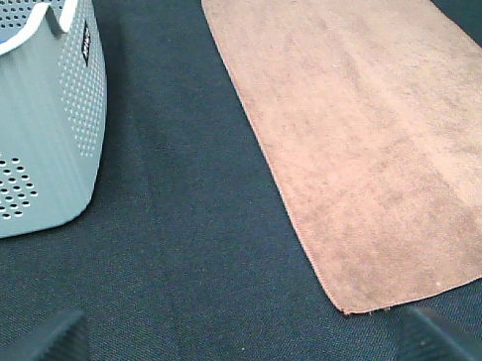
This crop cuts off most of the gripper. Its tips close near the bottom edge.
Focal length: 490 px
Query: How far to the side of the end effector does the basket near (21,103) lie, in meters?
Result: Left by 0.15 meters
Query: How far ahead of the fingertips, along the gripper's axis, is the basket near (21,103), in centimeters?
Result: 25 centimeters
